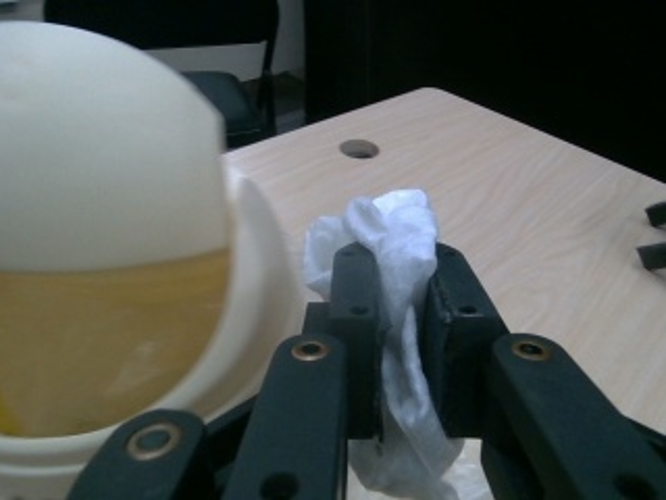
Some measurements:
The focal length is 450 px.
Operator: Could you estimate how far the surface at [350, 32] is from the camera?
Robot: Approx. 54.2 in.
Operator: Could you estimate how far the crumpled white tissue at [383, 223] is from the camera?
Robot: Approx. 4.2 in.
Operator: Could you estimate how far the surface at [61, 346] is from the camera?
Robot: Approx. 9.0 in.
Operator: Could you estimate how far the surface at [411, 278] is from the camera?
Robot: Approx. 3.6 in.
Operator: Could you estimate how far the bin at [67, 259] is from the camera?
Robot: Approx. 4.9 in.
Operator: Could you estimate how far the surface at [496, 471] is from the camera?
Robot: Approx. 2.9 in.
